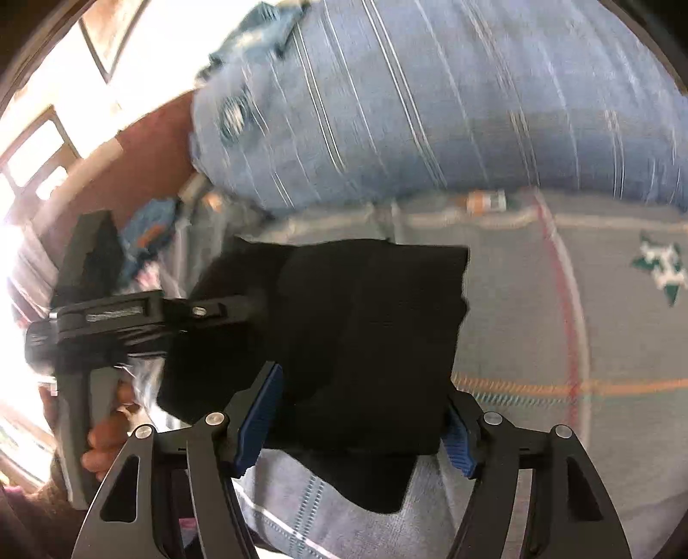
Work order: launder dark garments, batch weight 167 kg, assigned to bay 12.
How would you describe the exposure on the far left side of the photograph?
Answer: Very bright and overexposed
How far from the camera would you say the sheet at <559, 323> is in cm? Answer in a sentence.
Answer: It's about 15.0cm away.
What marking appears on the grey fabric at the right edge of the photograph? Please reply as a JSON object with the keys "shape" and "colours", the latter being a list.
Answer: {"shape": "star", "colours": ["green", "white"]}
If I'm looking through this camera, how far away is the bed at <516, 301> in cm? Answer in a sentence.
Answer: It's roughly 18.2cm from the lens.
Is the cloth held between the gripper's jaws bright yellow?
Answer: No, the cloth is black.
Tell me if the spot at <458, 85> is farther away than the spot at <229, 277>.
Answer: Yes.
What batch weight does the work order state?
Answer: 167 kg
